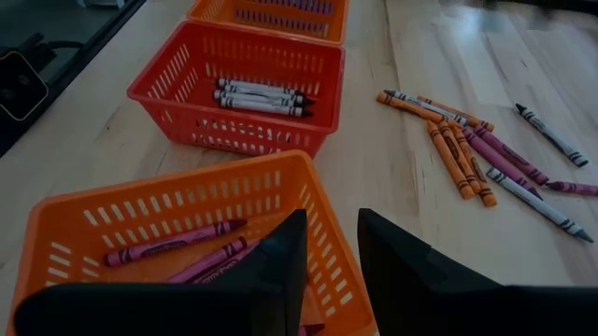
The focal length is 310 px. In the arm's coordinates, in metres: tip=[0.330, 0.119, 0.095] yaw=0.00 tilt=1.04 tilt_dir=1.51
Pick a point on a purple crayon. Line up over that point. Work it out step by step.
Purple crayon: at (478, 144)
Where the gripper would land: (299, 305)
Gap right in the image ≈ 0.174 m
Gap up in the image ≈ 0.153 m
Image right, in the arm's axes = (cos(yaw), sin(yaw)) = (cos(0.00), sin(0.00)) = (1.000, 0.000)
Image up, in the arm's axes = (-sin(yaw), cos(yaw)) = (0.000, 1.000)
Move = gap right · image right + gap up · image up = 0.174 · (1.000, 0.000) + 0.153 · (0.000, 1.000) = (0.174, 0.153) m
Target = tip + move = (0.330, 0.119) + (0.174, 0.153) = (0.504, 0.272) m
Distance to move = √(0.174² + 0.153²) = 0.232 m
Lined up before moving (within 0.02 m)? 0.232 ≥ 0.02, so no
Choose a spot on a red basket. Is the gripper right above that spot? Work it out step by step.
Red basket: at (210, 51)
Where the gripper would land: (299, 305)
Gap right in the image ≈ -0.094 m
Gap up in the image ≈ 0.221 m
Image right, in the arm's axes = (cos(yaw), sin(yaw)) = (cos(0.00), sin(0.00)) = (1.000, 0.000)
Image up, in the arm's axes = (-sin(yaw), cos(yaw)) = (0.000, 1.000)
Move = gap right · image right + gap up · image up = -0.094 · (1.000, 0.000) + 0.221 · (0.000, 1.000) = (-0.094, 0.221) m
Target = tip + move = (0.330, 0.119) + (-0.094, 0.221) = (0.236, 0.340) m
Distance to move = √((-0.094)² + 0.221²) = 0.240 m
Lined up (within 0.02 m)? 0.240 ≥ 0.02, so no
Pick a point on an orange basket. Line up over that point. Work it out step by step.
Orange basket: at (92, 222)
Where the gripper would land: (299, 305)
Gap right in the image ≈ -0.126 m
Gap up in the image ≈ 0.032 m
Image right, in the arm's axes = (cos(yaw), sin(yaw)) = (cos(0.00), sin(0.00)) = (1.000, 0.000)
Image up, in the arm's axes = (-sin(yaw), cos(yaw)) = (0.000, 1.000)
Move = gap right · image right + gap up · image up = -0.126 · (1.000, 0.000) + 0.032 · (0.000, 1.000) = (-0.126, 0.032) m
Target = tip + move = (0.330, 0.119) + (-0.126, 0.032) = (0.204, 0.151) m
Distance to move = √((-0.126)² + 0.032²) = 0.130 m
Lined up before moving (within 0.02 m)? 0.130 ≥ 0.02, so no
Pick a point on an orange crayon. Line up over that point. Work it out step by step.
Orange crayon: at (463, 187)
Where the gripper would land: (299, 305)
Gap right in the image ≈ 0.140 m
Gap up in the image ≈ 0.099 m
Image right, in the arm's axes = (cos(yaw), sin(yaw)) = (cos(0.00), sin(0.00)) = (1.000, 0.000)
Image up, in the arm's axes = (-sin(yaw), cos(yaw)) = (0.000, 1.000)
Move = gap right · image right + gap up · image up = 0.140 · (1.000, 0.000) + 0.099 · (0.000, 1.000) = (0.140, 0.099) m
Target = tip + move = (0.330, 0.119) + (0.140, 0.099) = (0.470, 0.218) m
Distance to move = √(0.140² + 0.099²) = 0.171 m
Lined up before moving (within 0.02 m)? 0.171 ≥ 0.02, so no
